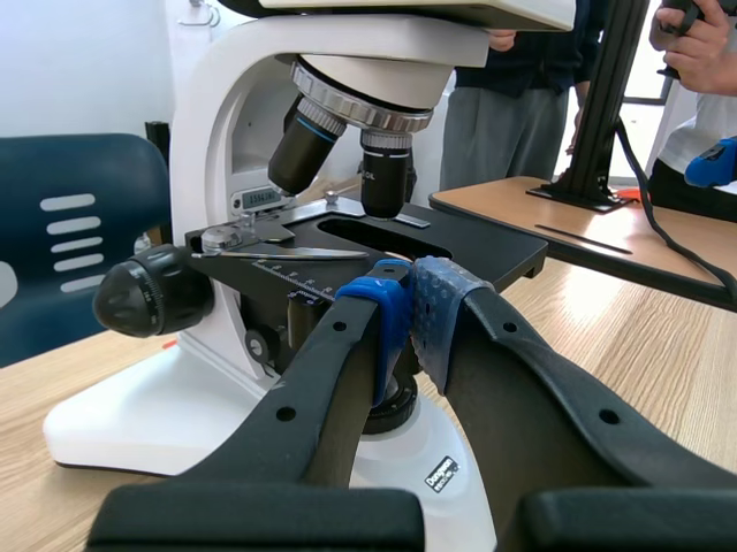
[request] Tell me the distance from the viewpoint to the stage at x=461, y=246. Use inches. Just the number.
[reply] 9.1
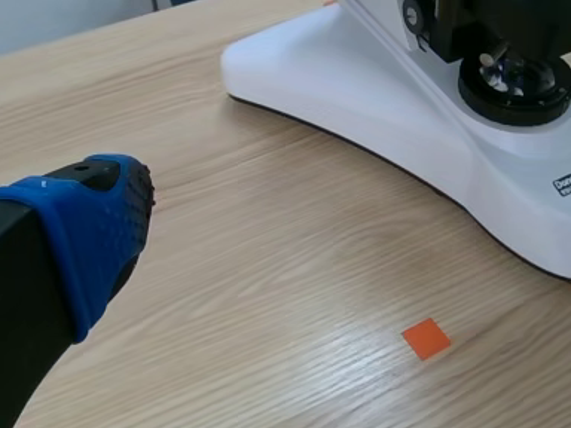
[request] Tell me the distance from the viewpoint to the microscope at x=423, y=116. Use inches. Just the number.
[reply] 13.2
